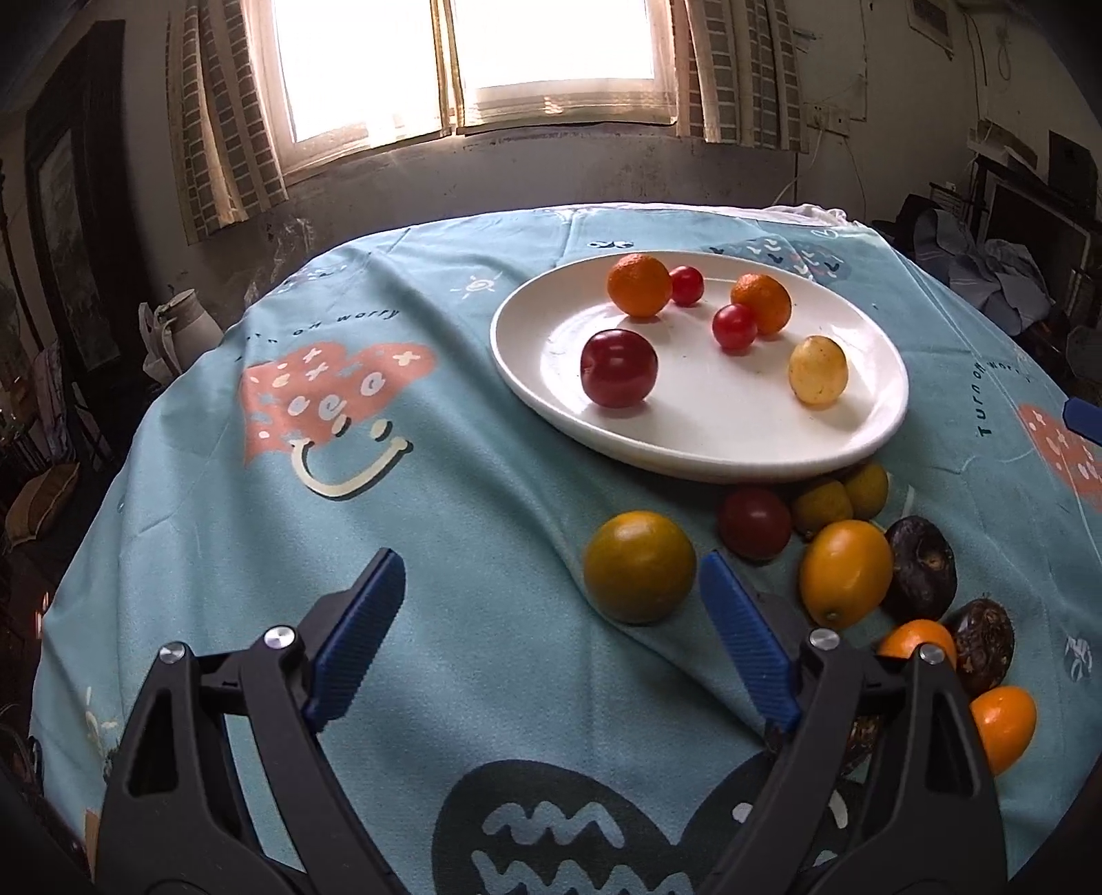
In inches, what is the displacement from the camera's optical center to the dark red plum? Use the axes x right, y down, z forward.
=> 1.3, -1.3, 7.8
